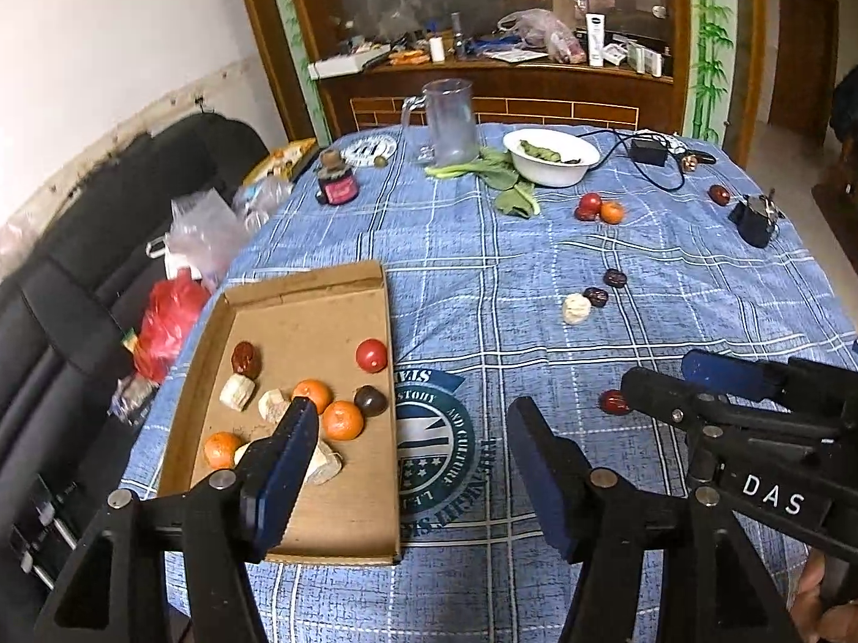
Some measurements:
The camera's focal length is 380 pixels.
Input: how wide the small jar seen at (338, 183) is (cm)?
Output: about 6.0 centimeters
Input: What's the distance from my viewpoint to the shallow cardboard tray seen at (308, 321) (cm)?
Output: about 41.4 centimeters
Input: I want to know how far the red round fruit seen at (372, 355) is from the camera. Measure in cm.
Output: about 33.9 centimeters
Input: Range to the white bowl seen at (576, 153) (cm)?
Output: about 53.6 centimeters
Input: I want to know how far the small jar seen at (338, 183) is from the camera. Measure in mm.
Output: about 567 millimeters
